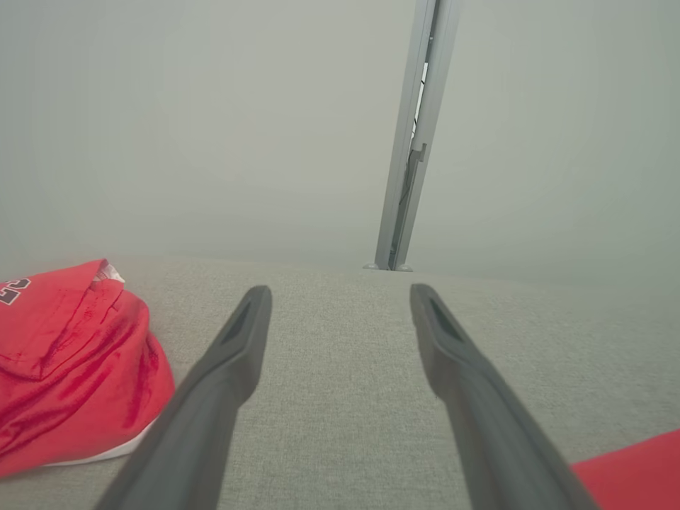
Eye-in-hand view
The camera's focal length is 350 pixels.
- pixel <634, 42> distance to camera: 59.6cm
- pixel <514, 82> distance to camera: 62.8cm
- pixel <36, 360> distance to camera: 22.0cm
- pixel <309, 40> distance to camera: 58.5cm
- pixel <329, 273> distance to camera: 44.8cm
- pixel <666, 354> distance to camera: 34.7cm
